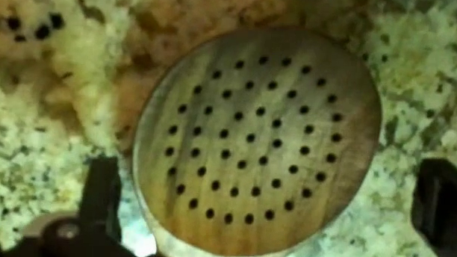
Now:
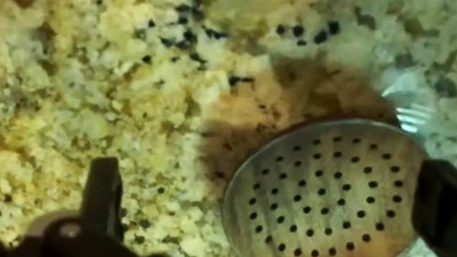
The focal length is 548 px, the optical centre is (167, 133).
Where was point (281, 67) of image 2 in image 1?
[0, 68]
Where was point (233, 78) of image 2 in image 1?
out of view
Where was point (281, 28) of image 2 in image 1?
out of view
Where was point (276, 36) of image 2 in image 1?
out of view
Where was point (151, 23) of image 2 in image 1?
out of view
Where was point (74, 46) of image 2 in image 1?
out of view
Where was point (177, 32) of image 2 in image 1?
out of view
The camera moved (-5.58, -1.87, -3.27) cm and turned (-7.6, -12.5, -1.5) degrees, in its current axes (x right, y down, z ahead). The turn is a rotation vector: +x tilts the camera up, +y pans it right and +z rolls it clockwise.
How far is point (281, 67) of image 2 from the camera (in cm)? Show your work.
In image 1: (0, 68)
Lens distortion: small
With the camera's turn undone = (0, 68) rotated by (7.6, 12.5, 1.5) degrees = (125, -6)
Disparity in x = 125 - 281 = -156 px
Pixels from centre = 125 - 167 = -42 px
Depth = (focal length * move right - pixels from centre * move ahead) / disparity = (548 * (-5.58) - (-42) * (-3.27)) / (-156) = (-3057.84 - 137.34) / (-156) = -3195.18 / (-156) = 20.5 cm
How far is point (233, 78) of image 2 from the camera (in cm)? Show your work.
In image 1: out of view, so can't triangulate
Depth by eye ≈ 20.5 cm
